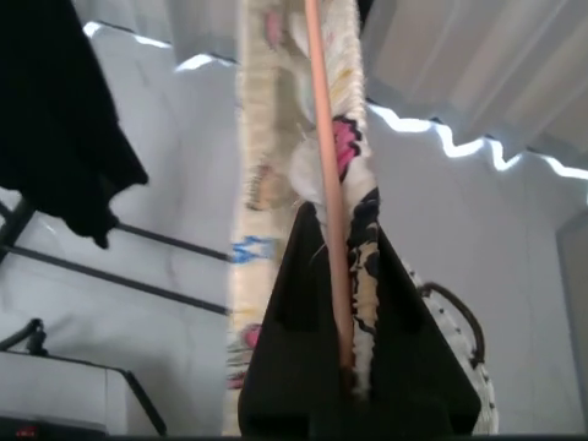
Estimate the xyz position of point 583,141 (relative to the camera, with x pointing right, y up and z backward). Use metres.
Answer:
(0.989, 0.270, -1.322)

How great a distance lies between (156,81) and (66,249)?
65.5 centimetres

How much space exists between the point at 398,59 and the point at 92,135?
3.208 ft

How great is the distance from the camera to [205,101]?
1375mm

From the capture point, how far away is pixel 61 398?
0.692 m

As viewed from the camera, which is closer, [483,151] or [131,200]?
[131,200]

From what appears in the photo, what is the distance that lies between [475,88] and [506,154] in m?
0.296

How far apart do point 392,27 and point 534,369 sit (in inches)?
42.18

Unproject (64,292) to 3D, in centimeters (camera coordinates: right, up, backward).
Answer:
(-59.1, -18.4, -101.8)

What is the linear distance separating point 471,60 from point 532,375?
93.7 cm

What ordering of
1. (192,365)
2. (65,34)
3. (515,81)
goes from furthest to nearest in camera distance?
(515,81) > (192,365) > (65,34)

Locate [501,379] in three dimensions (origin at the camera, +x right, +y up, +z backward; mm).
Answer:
(580, -443, -1087)

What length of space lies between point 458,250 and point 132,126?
1.117 meters

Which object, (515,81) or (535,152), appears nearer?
(515,81)

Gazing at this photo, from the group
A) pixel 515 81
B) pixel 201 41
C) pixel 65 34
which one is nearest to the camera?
pixel 65 34

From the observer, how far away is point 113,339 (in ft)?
3.219

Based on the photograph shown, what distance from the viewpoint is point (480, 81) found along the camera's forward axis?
1228 millimetres

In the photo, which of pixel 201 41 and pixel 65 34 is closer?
pixel 65 34

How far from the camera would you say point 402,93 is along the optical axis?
4.461ft

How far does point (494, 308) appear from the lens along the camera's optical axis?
1.170 m

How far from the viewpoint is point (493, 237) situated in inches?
50.27

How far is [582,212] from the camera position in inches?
53.19

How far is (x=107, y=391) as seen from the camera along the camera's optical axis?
71.1 cm
